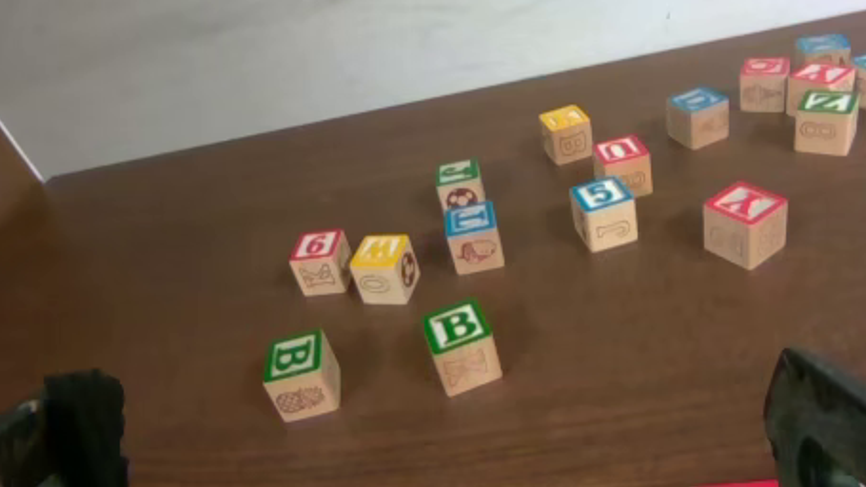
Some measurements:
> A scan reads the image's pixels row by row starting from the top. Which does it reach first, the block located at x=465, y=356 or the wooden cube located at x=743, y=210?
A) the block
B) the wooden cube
B
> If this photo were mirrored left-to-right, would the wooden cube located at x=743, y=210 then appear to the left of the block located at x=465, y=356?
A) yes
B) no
A
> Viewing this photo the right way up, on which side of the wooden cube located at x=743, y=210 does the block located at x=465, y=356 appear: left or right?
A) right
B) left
B
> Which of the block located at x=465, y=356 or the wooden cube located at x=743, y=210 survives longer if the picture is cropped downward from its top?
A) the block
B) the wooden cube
A
